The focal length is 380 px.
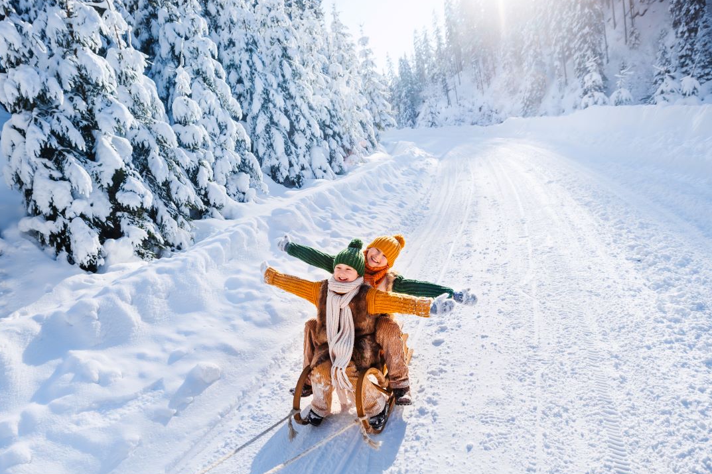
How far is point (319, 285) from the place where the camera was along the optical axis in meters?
3.59

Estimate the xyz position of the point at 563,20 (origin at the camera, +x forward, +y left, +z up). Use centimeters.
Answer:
(3515, -1881, 1976)

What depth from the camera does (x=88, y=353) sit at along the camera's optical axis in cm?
403

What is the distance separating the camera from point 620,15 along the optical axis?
37.4 meters

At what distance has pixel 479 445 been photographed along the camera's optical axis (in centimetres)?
293

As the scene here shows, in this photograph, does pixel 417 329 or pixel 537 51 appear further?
pixel 537 51

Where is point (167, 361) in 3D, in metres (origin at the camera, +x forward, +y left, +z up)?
(4.24, 2.18, -1.44)

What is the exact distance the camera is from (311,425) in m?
3.34

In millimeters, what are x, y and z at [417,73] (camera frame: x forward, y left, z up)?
(73575, -11699, 31758)

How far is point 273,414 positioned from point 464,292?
215cm

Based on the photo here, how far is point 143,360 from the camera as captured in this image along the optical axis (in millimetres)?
4173

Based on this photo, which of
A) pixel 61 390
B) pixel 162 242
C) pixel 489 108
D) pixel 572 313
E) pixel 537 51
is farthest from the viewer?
pixel 489 108

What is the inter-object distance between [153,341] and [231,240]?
2.60 metres

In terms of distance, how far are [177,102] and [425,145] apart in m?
22.9

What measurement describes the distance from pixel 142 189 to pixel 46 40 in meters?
2.77

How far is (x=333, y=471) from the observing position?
2844 mm

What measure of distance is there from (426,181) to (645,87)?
28113 mm

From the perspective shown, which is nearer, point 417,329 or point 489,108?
point 417,329

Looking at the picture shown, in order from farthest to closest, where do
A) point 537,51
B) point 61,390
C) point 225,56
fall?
point 537,51 > point 225,56 > point 61,390

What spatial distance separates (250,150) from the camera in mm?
13591

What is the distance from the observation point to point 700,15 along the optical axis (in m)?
24.1

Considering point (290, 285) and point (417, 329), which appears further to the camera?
point (417, 329)

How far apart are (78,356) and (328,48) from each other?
66.1 ft
